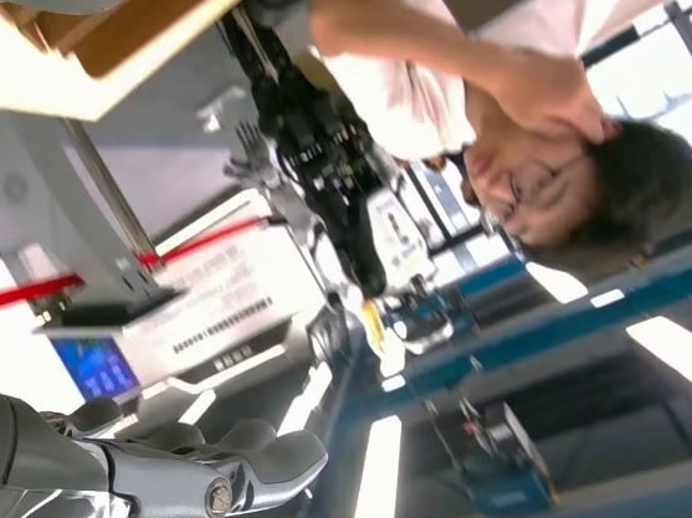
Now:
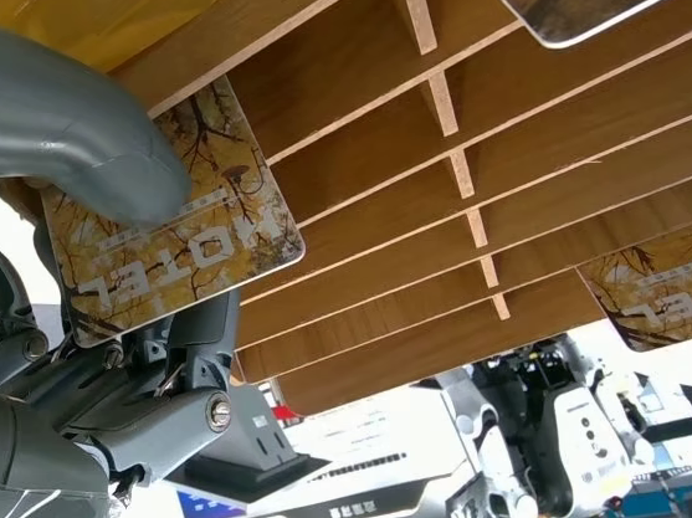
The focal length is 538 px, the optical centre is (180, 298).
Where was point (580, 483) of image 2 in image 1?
[391, 267]
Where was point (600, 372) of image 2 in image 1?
[402, 178]
